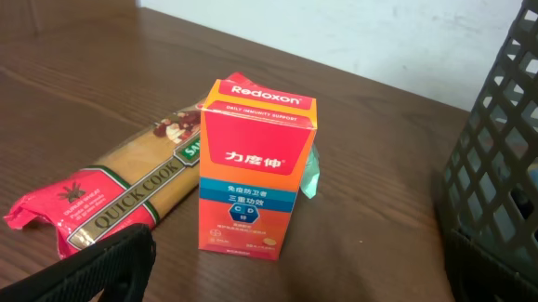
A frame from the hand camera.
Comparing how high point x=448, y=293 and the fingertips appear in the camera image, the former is lower.
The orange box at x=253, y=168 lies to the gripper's left.
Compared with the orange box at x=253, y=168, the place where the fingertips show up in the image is lower.
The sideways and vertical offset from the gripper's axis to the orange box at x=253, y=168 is 2.9 cm left and 3.4 cm down.
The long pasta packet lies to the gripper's left.
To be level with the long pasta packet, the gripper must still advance 12.7 cm.
